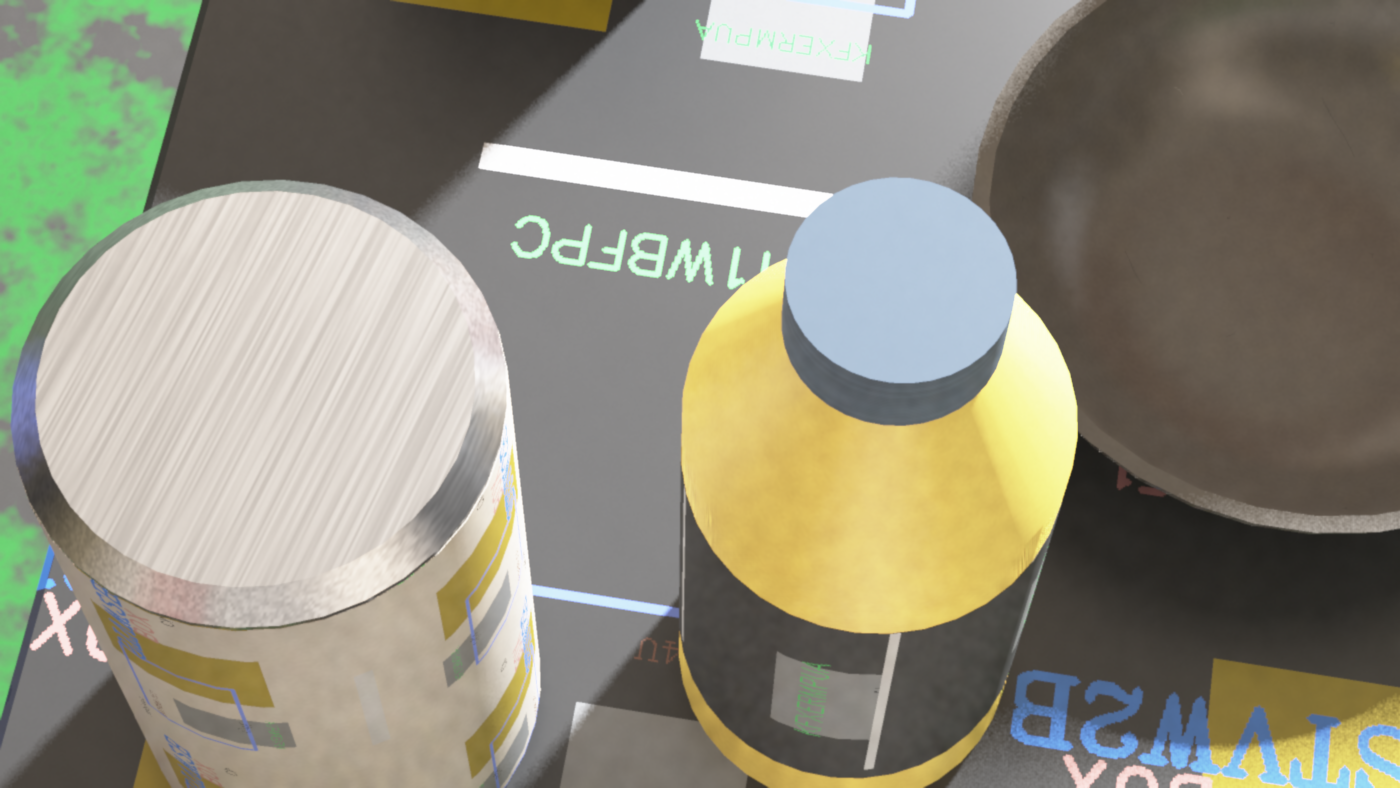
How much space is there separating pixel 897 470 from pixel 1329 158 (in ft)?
0.594

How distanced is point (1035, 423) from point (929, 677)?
0.173 ft

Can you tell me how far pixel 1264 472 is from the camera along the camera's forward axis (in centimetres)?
51.0

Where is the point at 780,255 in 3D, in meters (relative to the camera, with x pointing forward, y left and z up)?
(0.536, -0.015, 0.025)

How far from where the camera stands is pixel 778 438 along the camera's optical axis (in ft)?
1.305

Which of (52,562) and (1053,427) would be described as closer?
(1053,427)

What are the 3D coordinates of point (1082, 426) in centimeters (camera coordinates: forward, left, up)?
(49.1, -6.4, -0.5)

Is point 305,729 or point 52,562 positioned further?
point 52,562

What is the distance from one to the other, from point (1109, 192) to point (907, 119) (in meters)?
0.041

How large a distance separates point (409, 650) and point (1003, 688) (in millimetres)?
131

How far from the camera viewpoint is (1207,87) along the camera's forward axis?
542 millimetres

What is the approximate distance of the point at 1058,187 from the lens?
1.738 ft

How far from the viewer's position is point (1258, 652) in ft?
1.653

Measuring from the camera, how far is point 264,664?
1.281 feet

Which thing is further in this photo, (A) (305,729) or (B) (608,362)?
(B) (608,362)

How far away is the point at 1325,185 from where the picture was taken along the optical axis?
0.539 meters

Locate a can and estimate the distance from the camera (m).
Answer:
(288, 492), 0.382 m

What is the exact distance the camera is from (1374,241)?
21.01 inches
